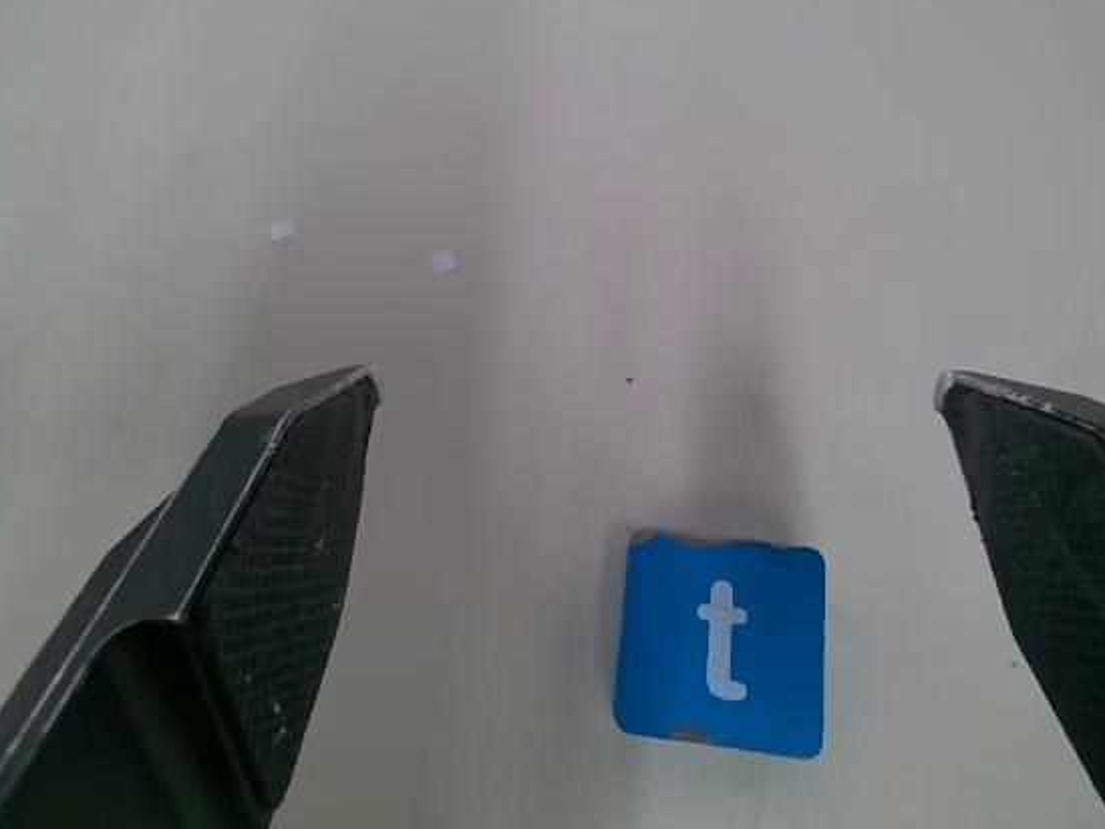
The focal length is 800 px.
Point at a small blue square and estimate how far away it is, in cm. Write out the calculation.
Location: (723, 616)
Edge pixels: (715, 743), (736, 541)
Size in the image = √((736 - 715)² + (743 - 541)²) = 203 px
Physical size ≈ 2.8 cm
Distance from the camera = focal length · physical size / size in the image = 800 · 2.8 / 203 = 11.0 cm
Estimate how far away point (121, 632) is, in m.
0.06
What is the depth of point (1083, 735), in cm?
7.2
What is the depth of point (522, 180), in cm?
15.8
